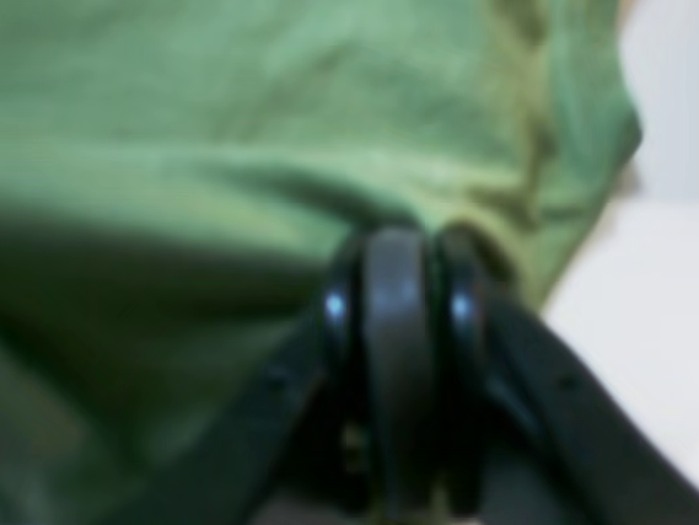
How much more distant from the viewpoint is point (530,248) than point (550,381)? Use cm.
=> 13.8 cm.
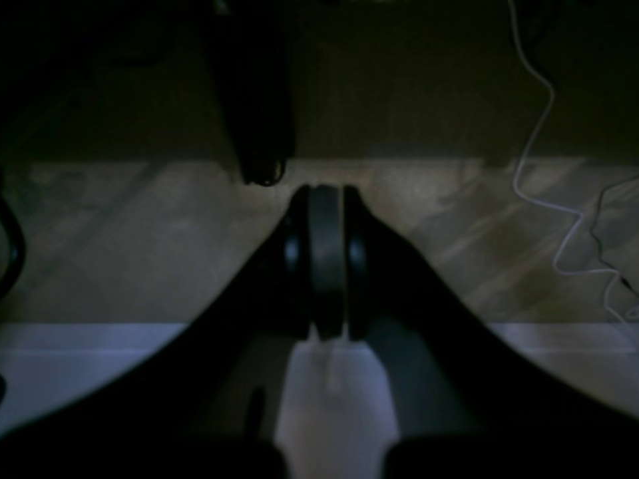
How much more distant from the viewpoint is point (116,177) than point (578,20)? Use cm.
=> 25.0 cm.
